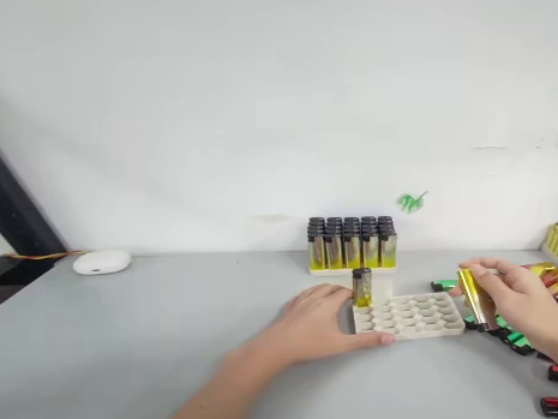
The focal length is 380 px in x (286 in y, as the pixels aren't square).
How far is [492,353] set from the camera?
322 millimetres

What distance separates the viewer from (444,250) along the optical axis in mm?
555

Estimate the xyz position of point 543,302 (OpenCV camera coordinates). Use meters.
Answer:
(0.216, 0.100, 0.263)

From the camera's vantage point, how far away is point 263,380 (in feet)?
1.01

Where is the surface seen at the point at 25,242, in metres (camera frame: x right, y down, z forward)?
(-0.324, 0.066, 0.642)

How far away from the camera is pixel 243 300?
1.796 ft

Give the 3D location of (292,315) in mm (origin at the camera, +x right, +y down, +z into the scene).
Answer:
(12, 135, 371)

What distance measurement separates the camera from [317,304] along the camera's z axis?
376mm

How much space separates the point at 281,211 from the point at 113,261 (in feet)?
0.77

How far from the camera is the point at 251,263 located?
579 millimetres

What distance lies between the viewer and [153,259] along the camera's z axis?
2.044 ft

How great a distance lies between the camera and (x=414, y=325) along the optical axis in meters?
0.38

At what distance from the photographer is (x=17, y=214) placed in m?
0.63
